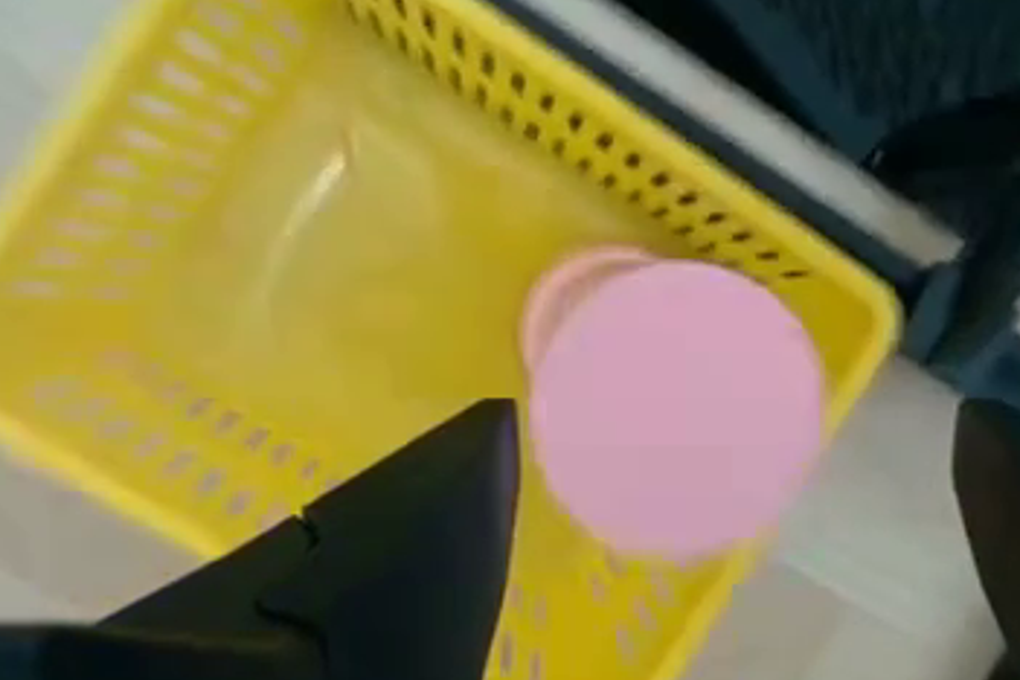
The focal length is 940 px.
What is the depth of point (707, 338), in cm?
13.4
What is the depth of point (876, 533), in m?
0.240
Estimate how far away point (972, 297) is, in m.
0.204
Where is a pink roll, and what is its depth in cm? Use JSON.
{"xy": [675, 402], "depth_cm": 13.3}
